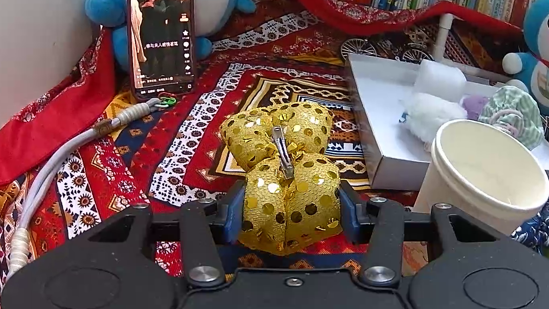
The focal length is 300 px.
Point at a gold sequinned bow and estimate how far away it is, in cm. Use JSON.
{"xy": [287, 213], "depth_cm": 13.4}
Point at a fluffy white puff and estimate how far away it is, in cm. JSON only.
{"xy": [427, 113], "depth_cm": 27.3}
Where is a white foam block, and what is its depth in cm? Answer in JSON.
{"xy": [445, 82], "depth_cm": 32.8}
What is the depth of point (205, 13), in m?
0.376
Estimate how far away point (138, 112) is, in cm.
27.1
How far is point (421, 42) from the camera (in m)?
0.539
